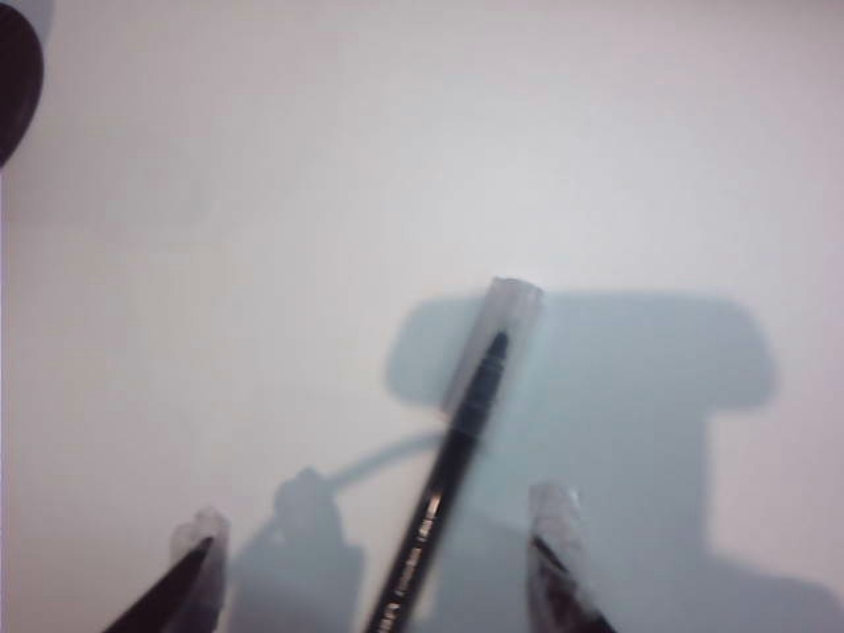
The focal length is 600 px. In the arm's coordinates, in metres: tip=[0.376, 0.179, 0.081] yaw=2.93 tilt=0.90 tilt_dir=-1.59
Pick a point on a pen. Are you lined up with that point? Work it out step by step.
Pen: at (455, 450)
Spot straight below the gripper: (433, 540)
Offset right in the image ~ 0.005 m
Offset up in the image ~ 0.019 m
Image right, in the arm's axes = (cos(yaw), sin(yaw)) = (cos(2.93), sin(2.93)) = (-0.978, 0.210)
Image up, in the arm's axes = (-sin(yaw), cos(yaw)) = (-0.210, -0.978)
Move = offset right * image right + offset up * image up = 0.005 * (-0.978, 0.210) + 0.019 * (-0.210, -0.978) = (-0.009, -0.018) m
New position = tip + move = (0.376, 0.179) + (-0.009, -0.018) = (0.367, 0.161) m
Distance to move = sqrt((-0.009)**2 + (-0.018)**2) = 0.02012 m
Lined up (within 0.02 m)? 0.02012 >= 0.02, so no
